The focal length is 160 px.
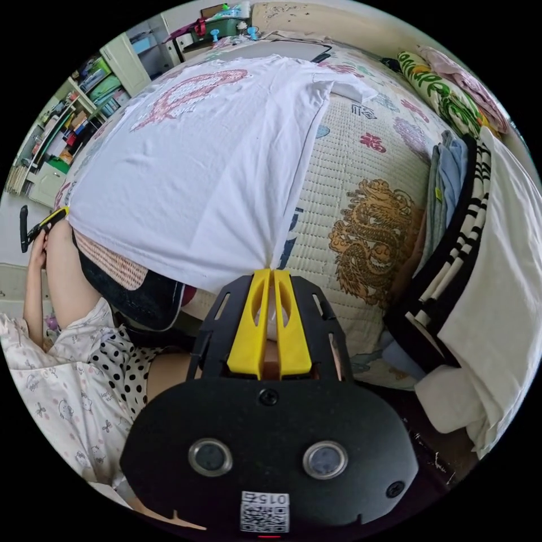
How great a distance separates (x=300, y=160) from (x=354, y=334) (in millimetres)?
350

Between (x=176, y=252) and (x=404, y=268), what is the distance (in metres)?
0.41

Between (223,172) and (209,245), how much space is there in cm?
14.0

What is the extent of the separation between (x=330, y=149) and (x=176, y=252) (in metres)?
0.38

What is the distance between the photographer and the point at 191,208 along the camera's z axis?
248 millimetres

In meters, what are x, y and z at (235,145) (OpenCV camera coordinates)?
(-0.071, -0.264, 0.249)

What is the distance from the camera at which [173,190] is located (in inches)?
9.80

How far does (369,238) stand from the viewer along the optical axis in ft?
0.84

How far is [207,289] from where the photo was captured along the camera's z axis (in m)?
0.27

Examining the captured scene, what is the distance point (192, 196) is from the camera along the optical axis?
0.813ft

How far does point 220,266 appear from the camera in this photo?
26.3cm

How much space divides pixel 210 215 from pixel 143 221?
15.6cm

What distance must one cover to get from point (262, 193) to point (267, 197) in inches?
0.50

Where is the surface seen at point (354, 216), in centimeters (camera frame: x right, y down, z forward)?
(15.7, -11.5, 26.2)

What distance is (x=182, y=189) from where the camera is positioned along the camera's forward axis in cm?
24.9

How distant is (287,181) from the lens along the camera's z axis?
259 mm

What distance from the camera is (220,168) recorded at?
0.25 metres

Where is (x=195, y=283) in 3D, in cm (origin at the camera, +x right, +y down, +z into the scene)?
(-13.7, 1.0, 26.8)
